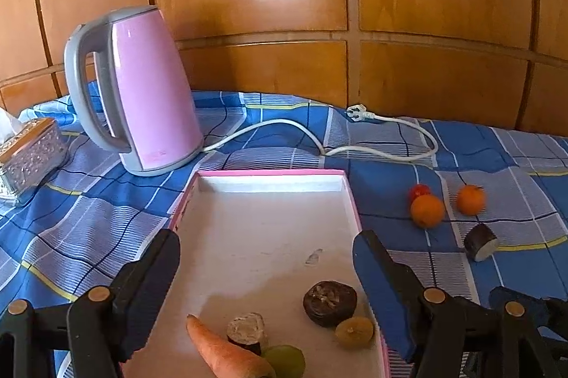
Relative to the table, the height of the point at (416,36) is 6 inches.
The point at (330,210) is 0 inches above the table.
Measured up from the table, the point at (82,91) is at 6 inches.
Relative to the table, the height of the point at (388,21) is 6 inches.
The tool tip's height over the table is 6 inches.
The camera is 10 inches above the table.
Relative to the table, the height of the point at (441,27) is 6 inches.
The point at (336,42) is 5 inches above the table.
